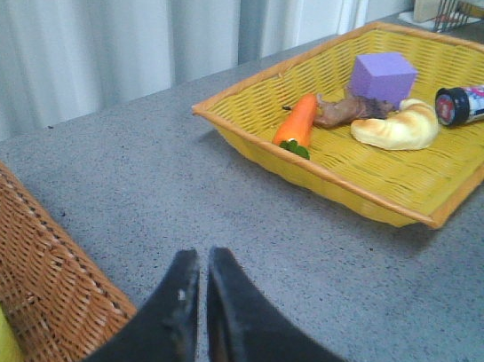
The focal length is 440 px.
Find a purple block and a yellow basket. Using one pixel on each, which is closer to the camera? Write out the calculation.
Purple block: at (382, 75), depth: about 55.6 cm
Yellow basket: at (400, 188), depth: about 47.1 cm
Comparison: 47.1 < 55.6
Answer: yellow basket
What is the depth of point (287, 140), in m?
0.481
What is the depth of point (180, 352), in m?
0.065
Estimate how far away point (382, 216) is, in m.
0.408
